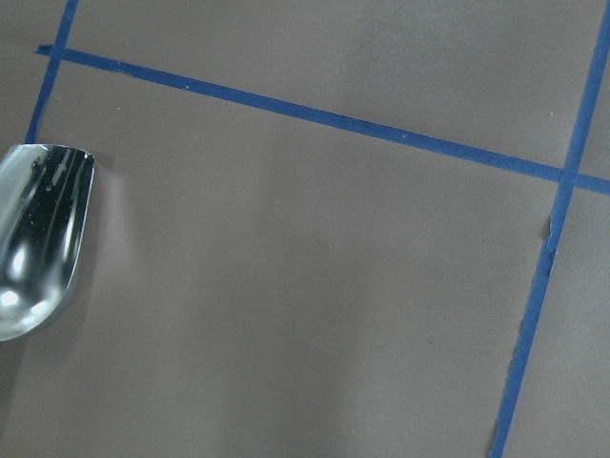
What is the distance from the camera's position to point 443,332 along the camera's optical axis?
318mm

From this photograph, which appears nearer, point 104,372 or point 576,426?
point 576,426

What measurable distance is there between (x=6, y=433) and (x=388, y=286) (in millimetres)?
321

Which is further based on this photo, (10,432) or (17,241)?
(10,432)

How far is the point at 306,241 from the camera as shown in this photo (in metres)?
0.330

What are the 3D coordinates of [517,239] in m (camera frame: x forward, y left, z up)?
(0.316, -0.151, -0.008)

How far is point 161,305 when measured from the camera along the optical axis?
33.8 centimetres

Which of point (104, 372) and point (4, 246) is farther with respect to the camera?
point (104, 372)

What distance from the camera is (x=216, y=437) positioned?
330 millimetres

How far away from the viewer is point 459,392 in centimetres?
31.5

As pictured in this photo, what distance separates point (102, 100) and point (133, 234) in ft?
0.360

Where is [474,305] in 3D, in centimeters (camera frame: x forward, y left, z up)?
(31.7, -12.1, -5.6)

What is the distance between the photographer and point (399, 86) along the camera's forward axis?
0.328 m

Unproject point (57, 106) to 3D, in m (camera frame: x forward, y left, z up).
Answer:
(0.353, 0.199, 0.097)

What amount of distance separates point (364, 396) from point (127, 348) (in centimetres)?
18.4

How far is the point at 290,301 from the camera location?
329 mm

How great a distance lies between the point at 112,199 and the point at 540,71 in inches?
13.21

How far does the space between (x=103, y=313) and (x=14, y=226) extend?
3.53 inches

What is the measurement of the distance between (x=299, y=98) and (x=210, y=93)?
0.229 ft

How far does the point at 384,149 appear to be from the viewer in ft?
1.074

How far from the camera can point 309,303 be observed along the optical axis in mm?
328
